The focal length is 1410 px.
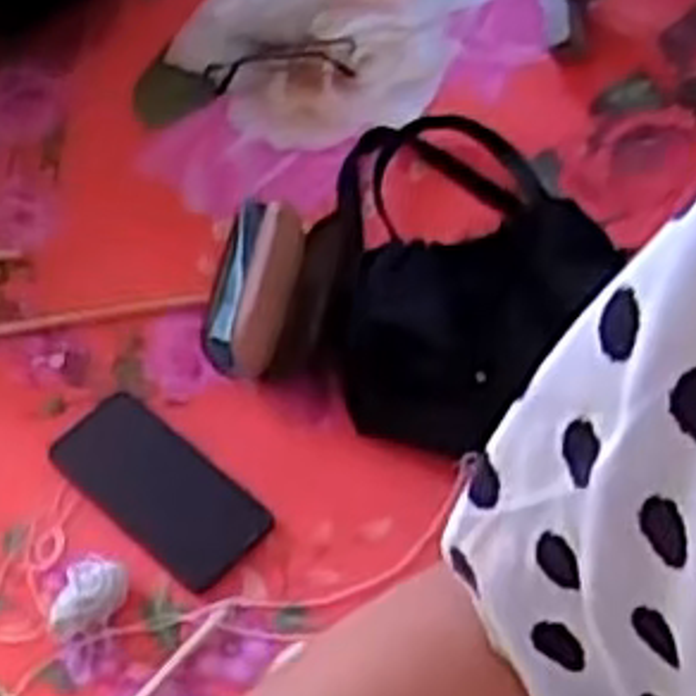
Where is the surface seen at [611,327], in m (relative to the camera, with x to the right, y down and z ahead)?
(0.060, -0.005, 0.331)

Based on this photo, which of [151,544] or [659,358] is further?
[151,544]

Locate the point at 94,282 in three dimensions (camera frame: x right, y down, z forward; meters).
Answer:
(-0.199, -0.051, 1.091)

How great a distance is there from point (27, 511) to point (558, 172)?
50.6 centimetres

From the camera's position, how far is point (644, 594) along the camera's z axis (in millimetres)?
347

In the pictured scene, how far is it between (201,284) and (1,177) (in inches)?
8.43

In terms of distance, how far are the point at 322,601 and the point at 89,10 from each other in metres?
0.64

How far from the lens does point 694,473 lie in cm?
31.7

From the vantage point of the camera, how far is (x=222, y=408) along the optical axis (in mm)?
1008

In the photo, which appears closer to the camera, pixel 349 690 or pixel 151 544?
pixel 349 690

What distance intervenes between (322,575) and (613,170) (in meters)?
0.42

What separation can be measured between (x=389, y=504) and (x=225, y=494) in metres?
0.11

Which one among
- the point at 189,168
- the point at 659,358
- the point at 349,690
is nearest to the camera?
the point at 659,358

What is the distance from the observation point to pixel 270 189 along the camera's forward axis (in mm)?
1178

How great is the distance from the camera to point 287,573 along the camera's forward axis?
94.5 cm

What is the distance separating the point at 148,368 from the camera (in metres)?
1.03

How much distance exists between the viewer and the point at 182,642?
36.08 inches

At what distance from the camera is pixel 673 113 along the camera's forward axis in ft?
3.84

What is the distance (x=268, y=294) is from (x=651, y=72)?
43.8 centimetres

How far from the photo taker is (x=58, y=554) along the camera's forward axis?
956mm

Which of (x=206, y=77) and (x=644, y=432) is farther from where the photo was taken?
(x=206, y=77)

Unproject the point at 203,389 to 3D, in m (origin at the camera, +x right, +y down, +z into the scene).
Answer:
(-0.105, 0.030, 1.022)

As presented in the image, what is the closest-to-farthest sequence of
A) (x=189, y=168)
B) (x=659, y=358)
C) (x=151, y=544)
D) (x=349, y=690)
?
(x=659, y=358) < (x=349, y=690) < (x=151, y=544) < (x=189, y=168)
